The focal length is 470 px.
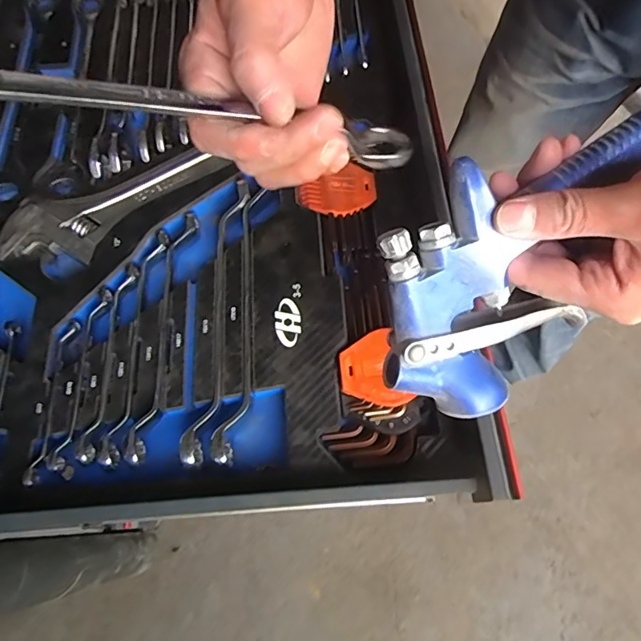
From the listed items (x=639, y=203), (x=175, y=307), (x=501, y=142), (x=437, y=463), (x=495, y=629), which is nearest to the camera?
(x=639, y=203)

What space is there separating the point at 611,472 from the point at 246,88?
3.781ft

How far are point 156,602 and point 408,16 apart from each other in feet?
3.318

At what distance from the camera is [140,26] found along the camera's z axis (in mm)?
486

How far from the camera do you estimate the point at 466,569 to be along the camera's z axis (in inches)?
35.56

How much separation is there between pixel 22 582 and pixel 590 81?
72.1 cm

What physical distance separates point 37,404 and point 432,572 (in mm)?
829

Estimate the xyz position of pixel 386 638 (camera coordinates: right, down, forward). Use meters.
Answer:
(0.123, 0.591, 0.866)

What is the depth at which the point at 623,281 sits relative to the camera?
0.664 feet

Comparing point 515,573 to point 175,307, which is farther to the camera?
point 515,573

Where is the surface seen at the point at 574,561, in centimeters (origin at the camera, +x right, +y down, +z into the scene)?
(50.7, 48.0, 93.1)

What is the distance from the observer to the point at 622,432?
1.039m

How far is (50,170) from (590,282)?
43.8 centimetres

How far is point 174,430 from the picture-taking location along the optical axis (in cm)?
33.6

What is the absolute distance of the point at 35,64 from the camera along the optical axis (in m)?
0.477

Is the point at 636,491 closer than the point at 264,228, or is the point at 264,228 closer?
the point at 264,228

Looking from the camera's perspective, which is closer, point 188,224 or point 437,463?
point 437,463

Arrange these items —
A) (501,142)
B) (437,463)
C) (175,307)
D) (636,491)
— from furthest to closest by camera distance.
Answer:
(636,491)
(501,142)
(175,307)
(437,463)

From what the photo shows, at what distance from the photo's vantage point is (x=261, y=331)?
357mm

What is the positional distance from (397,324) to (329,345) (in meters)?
0.133

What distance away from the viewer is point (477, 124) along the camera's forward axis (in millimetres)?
573

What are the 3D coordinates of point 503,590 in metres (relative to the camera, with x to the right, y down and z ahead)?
(0.352, 0.519, 0.899)

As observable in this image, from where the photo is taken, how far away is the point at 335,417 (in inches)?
12.99
